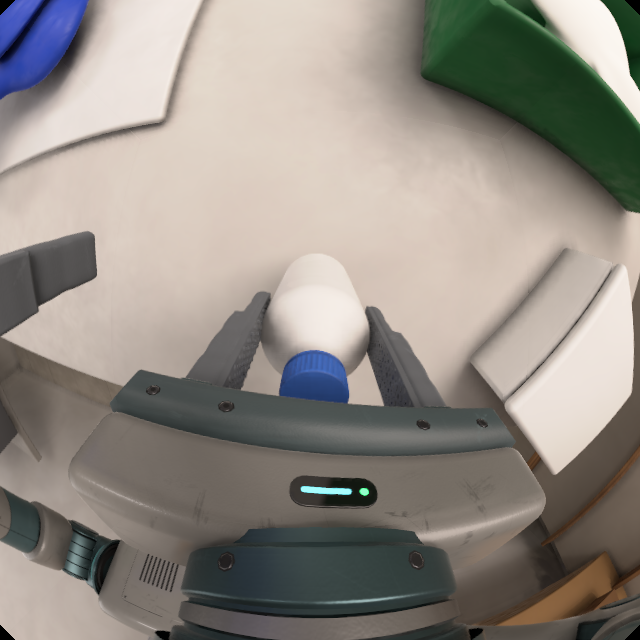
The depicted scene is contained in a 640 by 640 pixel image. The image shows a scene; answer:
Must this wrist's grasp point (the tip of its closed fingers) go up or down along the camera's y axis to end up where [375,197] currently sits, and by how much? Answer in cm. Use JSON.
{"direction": "up", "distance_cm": 15.7}

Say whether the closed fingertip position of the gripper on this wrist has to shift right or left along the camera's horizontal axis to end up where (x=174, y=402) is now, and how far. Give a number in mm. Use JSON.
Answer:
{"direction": "left", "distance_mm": 39}

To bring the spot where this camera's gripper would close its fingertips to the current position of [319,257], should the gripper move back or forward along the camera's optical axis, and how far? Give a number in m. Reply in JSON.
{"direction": "forward", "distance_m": 0.055}

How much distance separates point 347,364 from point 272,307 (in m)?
0.059

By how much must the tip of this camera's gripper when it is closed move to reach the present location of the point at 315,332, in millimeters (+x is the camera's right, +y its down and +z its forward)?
(0, 12, -60)

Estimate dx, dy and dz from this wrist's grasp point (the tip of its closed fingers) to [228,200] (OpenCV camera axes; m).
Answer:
(-0.122, -0.157, 0.113)

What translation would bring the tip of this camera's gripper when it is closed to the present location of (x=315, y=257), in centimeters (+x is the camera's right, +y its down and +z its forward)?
(-0.2, -5.7, 5.4)

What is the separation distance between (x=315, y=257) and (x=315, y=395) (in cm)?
17.1

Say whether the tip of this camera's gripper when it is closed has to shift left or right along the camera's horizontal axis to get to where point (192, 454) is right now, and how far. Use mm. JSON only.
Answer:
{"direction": "left", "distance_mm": 27}

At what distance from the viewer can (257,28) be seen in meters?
0.210

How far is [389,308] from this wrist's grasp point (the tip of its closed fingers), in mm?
205

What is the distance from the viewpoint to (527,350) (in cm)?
31.6

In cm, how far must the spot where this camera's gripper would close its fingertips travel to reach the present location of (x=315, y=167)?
21.6

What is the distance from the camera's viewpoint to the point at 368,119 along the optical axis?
10.97 inches

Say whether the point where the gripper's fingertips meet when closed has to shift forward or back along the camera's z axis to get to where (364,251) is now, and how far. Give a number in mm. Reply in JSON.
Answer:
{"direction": "forward", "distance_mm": 143}

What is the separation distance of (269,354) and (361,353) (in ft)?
0.197

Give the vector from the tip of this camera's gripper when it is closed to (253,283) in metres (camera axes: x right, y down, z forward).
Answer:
(-0.092, -0.047, 0.160)

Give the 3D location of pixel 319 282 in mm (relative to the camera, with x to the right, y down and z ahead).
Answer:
(0, -24, 173)

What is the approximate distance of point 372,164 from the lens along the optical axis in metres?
0.305

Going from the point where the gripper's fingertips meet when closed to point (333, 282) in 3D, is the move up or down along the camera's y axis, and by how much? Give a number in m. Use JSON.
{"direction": "up", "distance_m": 0.020}
